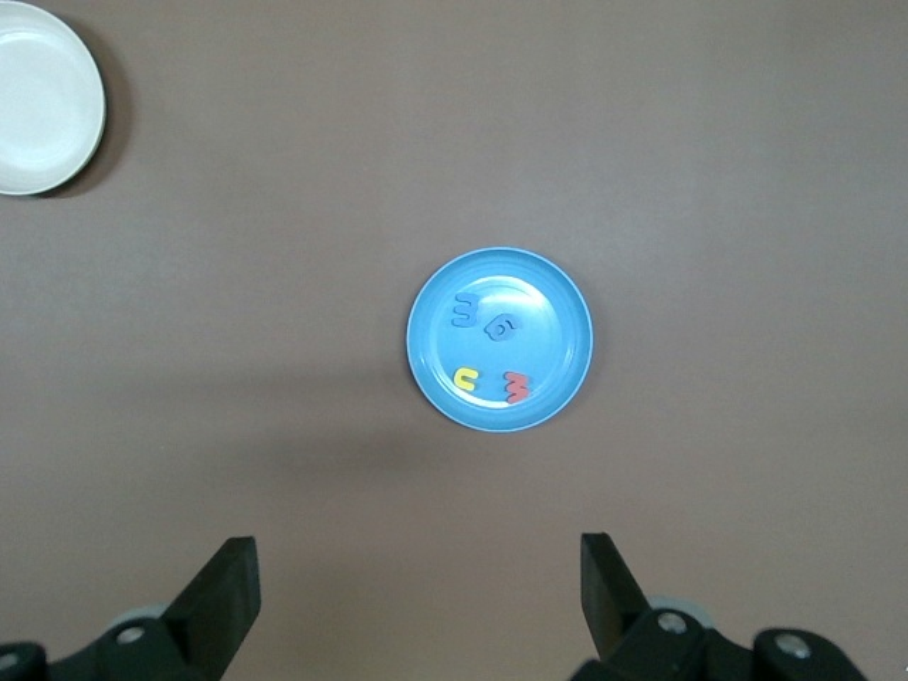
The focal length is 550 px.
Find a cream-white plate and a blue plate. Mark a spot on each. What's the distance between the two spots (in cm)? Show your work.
Cream-white plate: at (51, 91), depth ≈ 59.6 cm
Blue plate: at (500, 327), depth ≈ 59.8 cm
Difference across the image ≈ 55.5 cm
Depth difference = 59.8 − 59.6 = 0.2 cm
Straight-line distance = √(difference across the image² + depth difference²) = √(55.5² + 0.2²) = 55.5 cm
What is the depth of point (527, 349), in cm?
59.9
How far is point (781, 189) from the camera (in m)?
0.579
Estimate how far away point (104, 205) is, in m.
0.610
